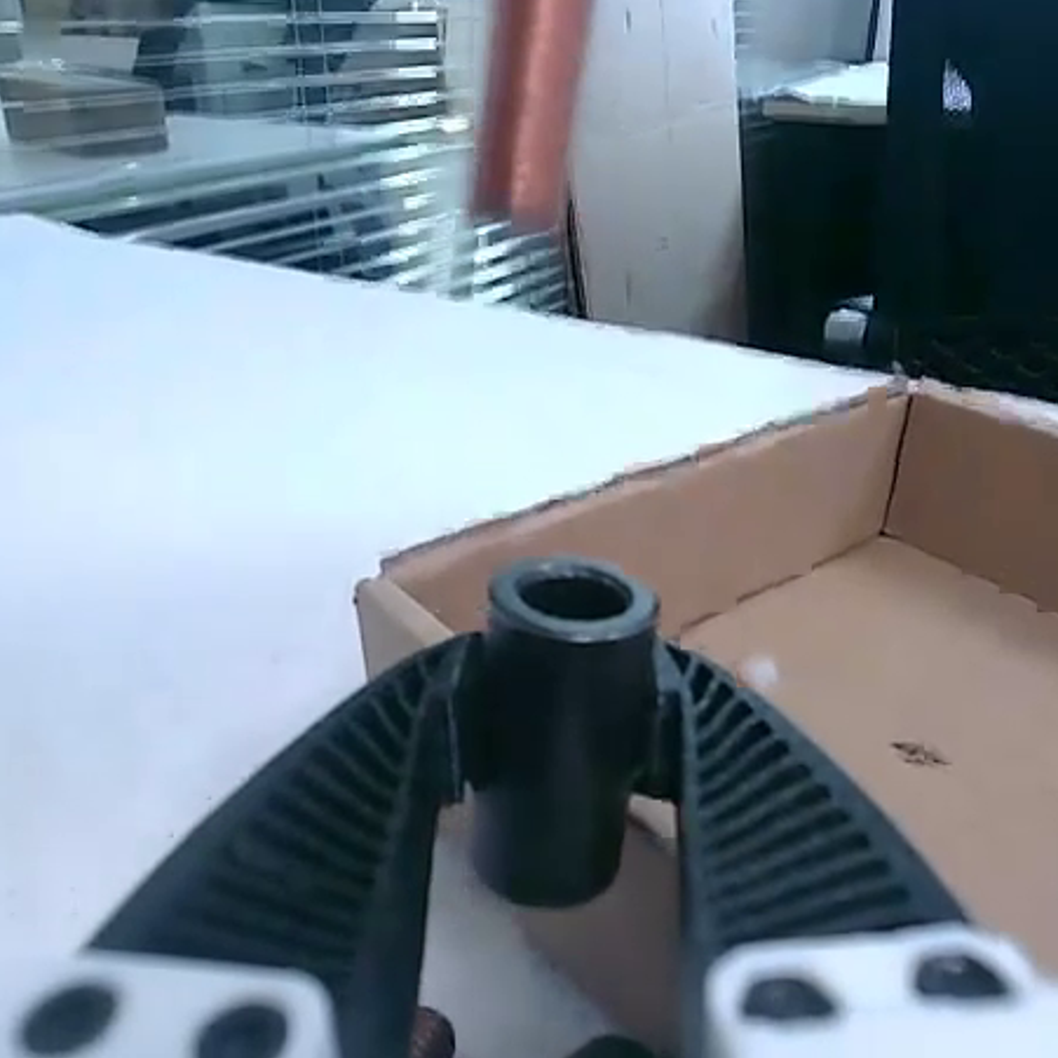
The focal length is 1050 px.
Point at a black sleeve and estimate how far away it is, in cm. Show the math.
Position in the image: (568, 723)
Endpoints: (552, 907), (564, 560)
Size in the image = sqrt((564 - 552)**2 + (907 - 560)**2) = 347 px
Real size ~ 3.9 cm
Distance = focal length * real size / size in the image = 1050 * 3.9 / 347 = 11.8 cm
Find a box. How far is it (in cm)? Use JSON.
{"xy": [1009, 526], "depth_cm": 23.1}
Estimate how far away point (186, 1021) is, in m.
0.07
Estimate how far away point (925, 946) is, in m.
0.08
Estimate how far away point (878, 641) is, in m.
0.22
